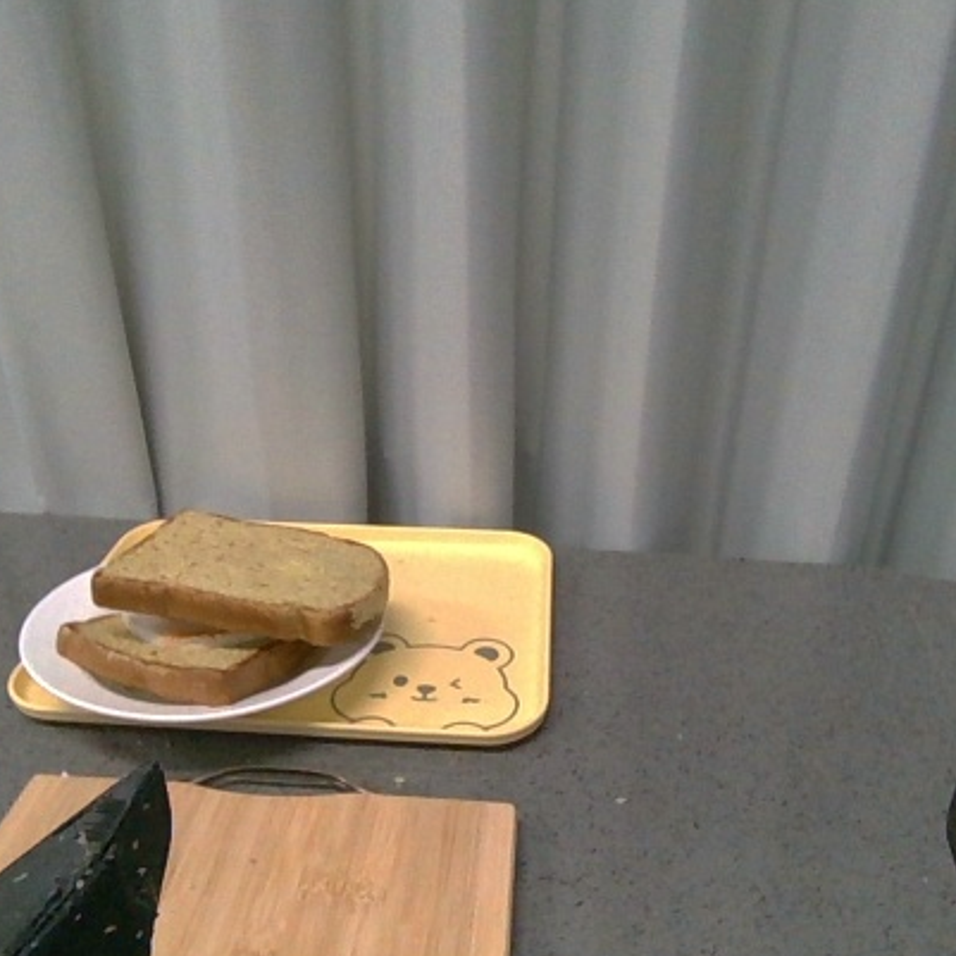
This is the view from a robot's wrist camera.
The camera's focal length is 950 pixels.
[request] I need the approach-axis distance from the fingertips to the wooden board at pixel [308, 945]. Use cm. Answer in a sentence.
[reply] For the fingertips to be even with the wooden board at pixel [308, 945], the arm must advance 17.9 centimetres.
[request] how far left right up down to get on the wooden board at pixel [308, 945]
Use cm. Answer in a sentence.
[reply] The in-plane displacement between the gripper axis and the wooden board at pixel [308, 945] amounts to 7.0 centimetres to the left and 25.0 centimetres down.
